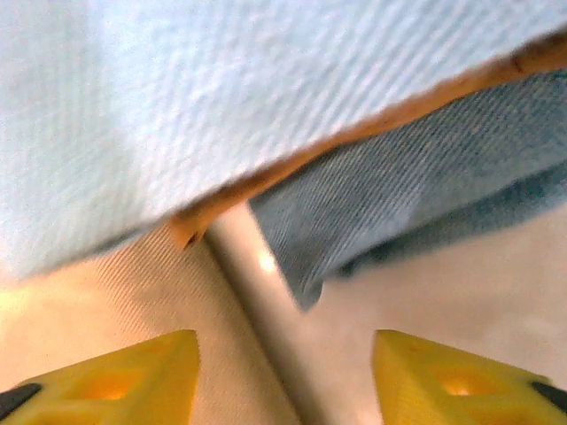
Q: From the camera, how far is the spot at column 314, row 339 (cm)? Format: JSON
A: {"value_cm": 12.9}
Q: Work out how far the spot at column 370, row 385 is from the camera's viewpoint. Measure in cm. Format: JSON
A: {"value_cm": 12.2}
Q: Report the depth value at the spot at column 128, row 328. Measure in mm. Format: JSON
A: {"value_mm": 124}
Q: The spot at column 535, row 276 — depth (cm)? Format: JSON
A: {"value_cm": 9.5}
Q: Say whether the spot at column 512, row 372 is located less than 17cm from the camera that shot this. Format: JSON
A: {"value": true}
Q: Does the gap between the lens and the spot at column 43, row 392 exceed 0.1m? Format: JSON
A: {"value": false}
